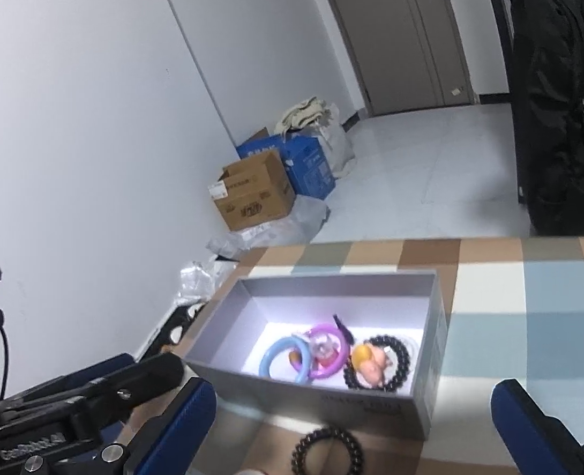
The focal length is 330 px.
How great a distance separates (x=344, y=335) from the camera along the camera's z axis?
0.26m

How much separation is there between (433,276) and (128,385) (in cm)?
19.2

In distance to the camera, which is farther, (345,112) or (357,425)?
(345,112)

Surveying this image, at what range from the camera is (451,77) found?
6.540ft

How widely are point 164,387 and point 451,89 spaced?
2.54 meters

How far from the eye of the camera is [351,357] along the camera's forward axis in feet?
0.79

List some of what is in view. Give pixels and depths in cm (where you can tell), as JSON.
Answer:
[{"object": "black bag", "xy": [571, 101], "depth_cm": 26.3}, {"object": "yellow-pink charm", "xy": [379, 361], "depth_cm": 21.3}, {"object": "table", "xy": [574, 395], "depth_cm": 13.3}, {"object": "black spiral hair tie", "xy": [328, 458]}, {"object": "blue ring", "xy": [282, 358]}, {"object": "purple ring", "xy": [328, 353]}]

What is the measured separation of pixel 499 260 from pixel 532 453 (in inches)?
9.75

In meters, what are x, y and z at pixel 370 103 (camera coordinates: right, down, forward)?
(0.579, -1.088, 2.450)

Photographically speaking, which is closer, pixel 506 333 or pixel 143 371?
pixel 143 371

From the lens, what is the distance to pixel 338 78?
2.31 metres

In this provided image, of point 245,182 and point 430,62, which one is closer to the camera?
point 245,182

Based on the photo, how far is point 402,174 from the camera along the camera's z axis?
1.45 m

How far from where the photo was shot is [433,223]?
1.06 metres

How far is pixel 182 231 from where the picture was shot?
3.983 ft

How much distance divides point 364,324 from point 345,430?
3.69 inches

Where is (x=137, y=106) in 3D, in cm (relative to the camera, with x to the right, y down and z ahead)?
(-57.8, -48.4, 104.9)

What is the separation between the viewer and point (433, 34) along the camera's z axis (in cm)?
186.4
